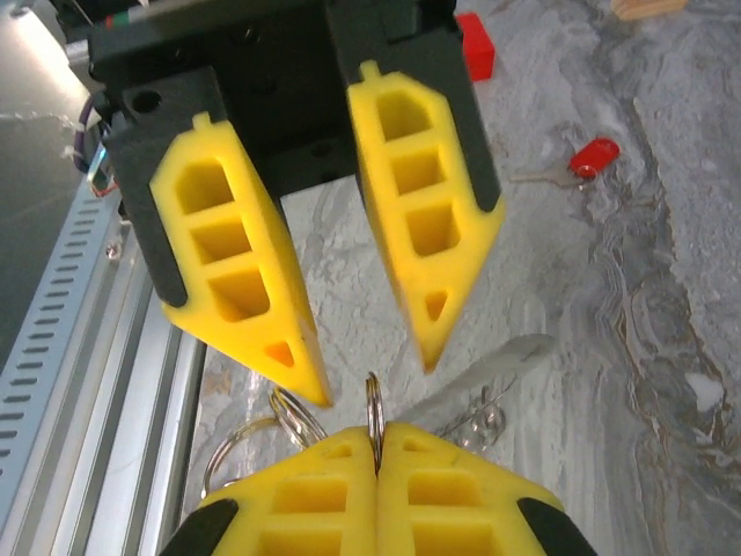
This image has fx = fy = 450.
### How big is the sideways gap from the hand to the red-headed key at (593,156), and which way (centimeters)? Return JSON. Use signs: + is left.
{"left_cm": -16.7}

